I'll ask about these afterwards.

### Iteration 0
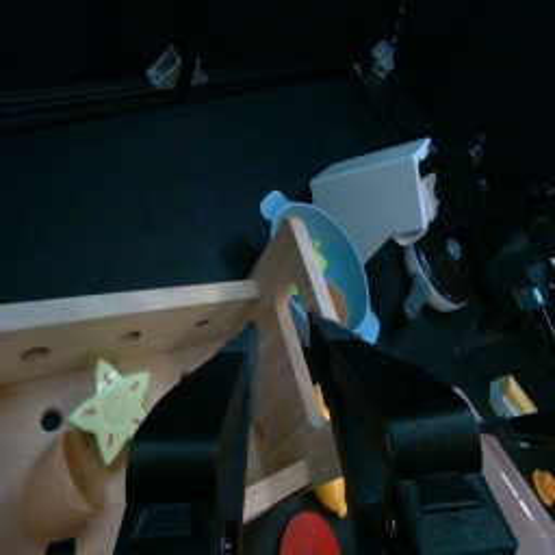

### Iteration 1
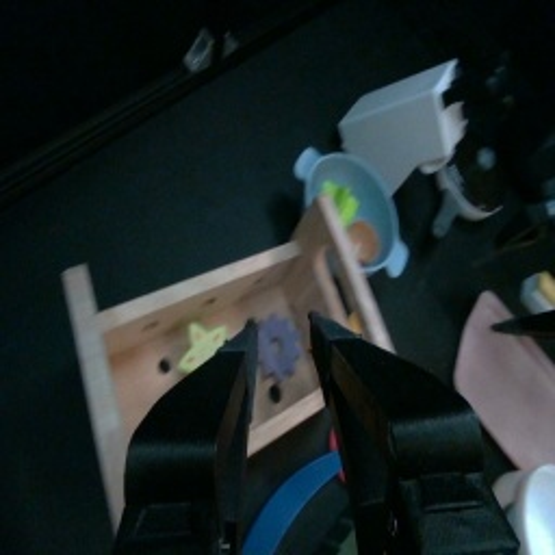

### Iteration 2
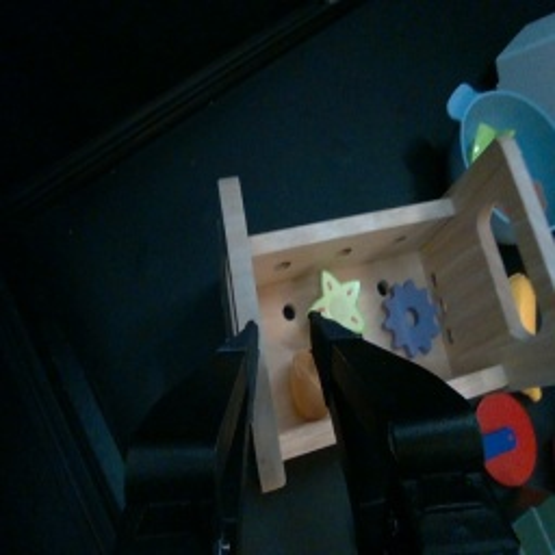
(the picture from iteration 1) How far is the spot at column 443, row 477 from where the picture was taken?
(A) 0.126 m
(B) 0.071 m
(B)
